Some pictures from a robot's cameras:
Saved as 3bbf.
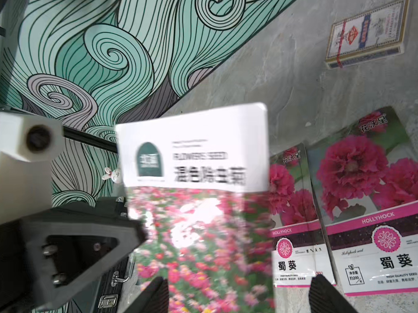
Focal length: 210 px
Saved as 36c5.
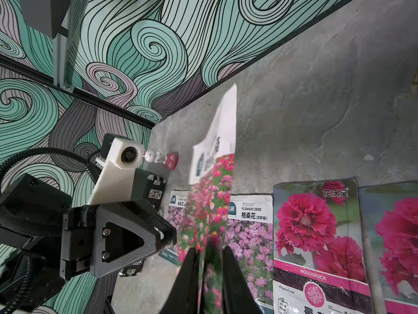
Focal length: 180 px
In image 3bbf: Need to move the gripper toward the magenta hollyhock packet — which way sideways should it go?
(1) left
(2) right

2

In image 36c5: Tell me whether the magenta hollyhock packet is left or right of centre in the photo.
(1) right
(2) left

1

